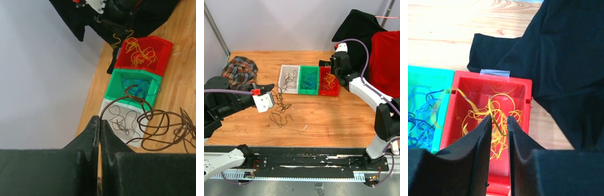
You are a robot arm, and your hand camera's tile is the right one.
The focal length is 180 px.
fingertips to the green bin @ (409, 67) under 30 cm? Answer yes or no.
Yes

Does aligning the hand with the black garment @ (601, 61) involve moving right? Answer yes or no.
Yes

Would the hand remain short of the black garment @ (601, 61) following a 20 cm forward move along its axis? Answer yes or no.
No

